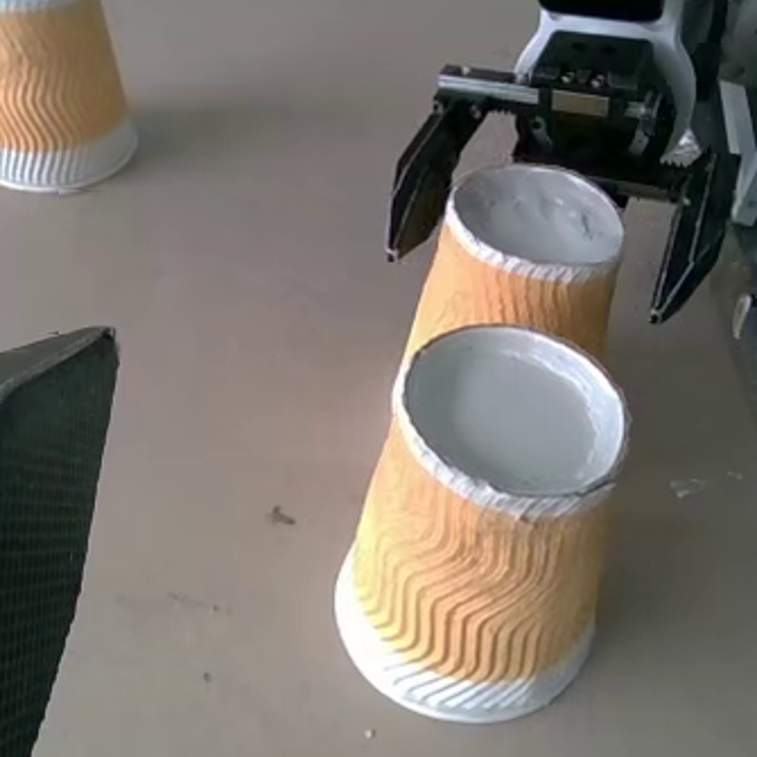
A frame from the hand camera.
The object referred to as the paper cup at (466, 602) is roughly 103 mm long.
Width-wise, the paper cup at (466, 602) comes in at 57 mm.
